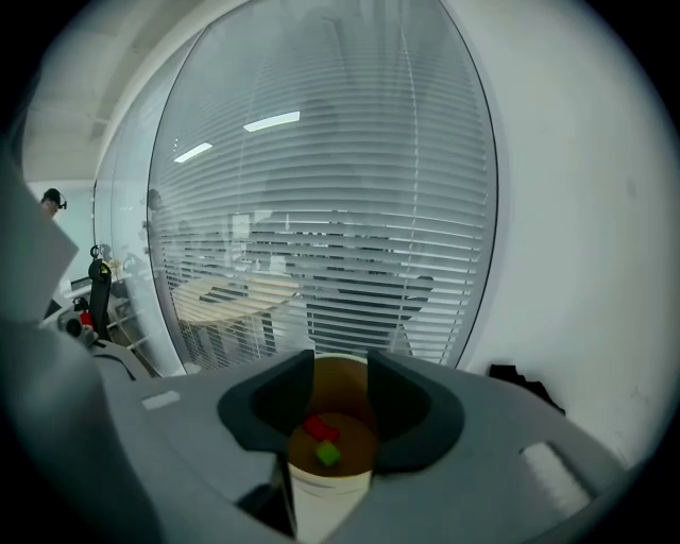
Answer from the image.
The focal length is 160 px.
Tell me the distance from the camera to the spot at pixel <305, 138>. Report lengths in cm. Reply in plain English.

I'd say 28.3 cm.

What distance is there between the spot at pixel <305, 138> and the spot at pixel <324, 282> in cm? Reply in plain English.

They're about 31.8 cm apart.

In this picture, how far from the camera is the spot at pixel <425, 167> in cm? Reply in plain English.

Looks like 25.6 cm.

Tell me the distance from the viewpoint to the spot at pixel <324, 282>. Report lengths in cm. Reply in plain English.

That's 34.2 cm.

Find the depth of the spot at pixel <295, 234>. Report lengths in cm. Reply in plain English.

The depth is 32.8 cm.

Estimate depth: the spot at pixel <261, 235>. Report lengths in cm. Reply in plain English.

34.3 cm from the camera.

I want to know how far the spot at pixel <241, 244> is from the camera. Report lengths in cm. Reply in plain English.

35.8 cm or so.

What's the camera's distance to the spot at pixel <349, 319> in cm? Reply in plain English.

About 35.3 cm from the camera.

